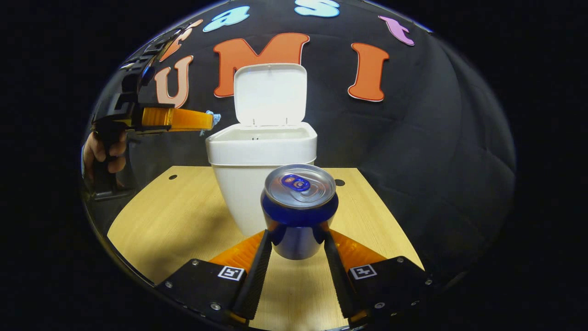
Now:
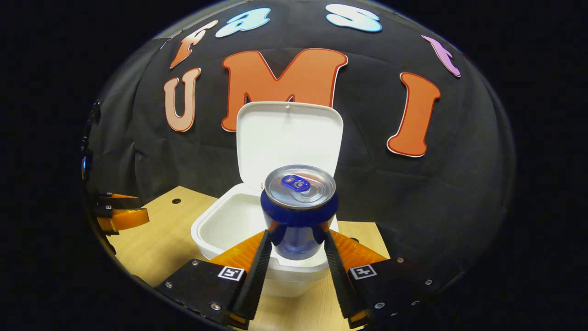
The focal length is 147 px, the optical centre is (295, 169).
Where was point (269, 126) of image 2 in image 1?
[257, 80]
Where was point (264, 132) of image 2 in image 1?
[253, 85]
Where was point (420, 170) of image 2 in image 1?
[384, 114]
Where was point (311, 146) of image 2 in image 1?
[286, 90]
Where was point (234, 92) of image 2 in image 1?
[224, 68]
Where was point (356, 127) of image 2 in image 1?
[320, 82]
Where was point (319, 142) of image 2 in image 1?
[291, 86]
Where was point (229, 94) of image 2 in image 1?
[220, 70]
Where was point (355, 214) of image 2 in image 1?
[334, 158]
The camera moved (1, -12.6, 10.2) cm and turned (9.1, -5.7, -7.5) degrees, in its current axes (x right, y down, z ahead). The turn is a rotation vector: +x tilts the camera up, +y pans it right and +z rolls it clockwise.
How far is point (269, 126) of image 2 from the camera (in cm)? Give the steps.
In image 1: (257, 80)
Lens distortion: too large to triangulate
Depth by eye: about 24.1 cm
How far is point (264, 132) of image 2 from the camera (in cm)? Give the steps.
In image 1: (253, 85)
Lens distortion: too large to triangulate
Depth by eye: about 24.8 cm
